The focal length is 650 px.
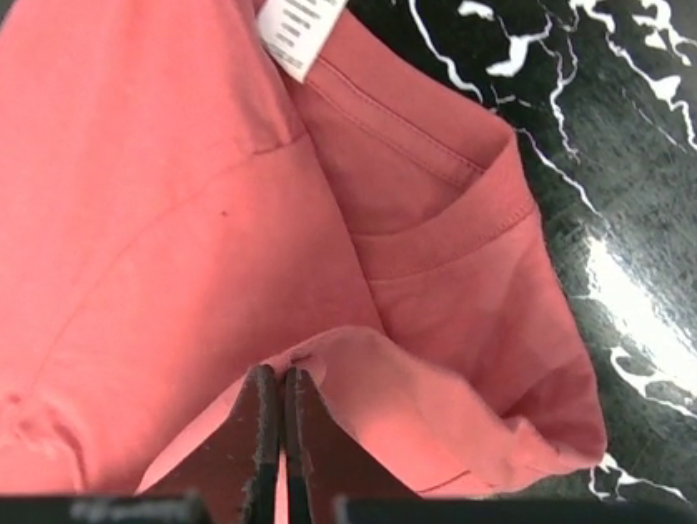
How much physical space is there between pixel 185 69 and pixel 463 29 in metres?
0.105

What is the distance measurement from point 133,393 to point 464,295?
167 mm

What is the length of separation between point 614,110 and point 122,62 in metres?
0.186

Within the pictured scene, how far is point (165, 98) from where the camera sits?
0.258 metres

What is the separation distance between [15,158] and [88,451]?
153mm

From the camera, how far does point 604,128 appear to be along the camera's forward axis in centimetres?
23.5

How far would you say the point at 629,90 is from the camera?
0.230m

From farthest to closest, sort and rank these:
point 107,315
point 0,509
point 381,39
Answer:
point 107,315, point 381,39, point 0,509

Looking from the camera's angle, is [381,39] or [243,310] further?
[243,310]

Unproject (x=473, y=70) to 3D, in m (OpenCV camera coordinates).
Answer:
(0.043, -0.067, 0.238)

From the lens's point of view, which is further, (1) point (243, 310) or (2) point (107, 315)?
(2) point (107, 315)

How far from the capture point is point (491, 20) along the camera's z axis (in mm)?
232

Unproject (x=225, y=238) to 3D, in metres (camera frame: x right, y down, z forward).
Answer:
(-0.051, -0.009, 0.268)

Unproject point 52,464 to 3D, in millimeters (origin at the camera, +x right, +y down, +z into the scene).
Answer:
(-161, 110, 334)

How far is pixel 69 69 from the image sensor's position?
0.875 ft

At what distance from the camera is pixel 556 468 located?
235 mm

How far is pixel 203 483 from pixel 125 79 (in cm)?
22.0

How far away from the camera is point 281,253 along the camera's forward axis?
264 millimetres

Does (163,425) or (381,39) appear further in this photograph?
(163,425)

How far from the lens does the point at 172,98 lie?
258 millimetres

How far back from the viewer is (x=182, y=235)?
0.898ft

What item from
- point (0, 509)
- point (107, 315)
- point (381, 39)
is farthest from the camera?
point (107, 315)
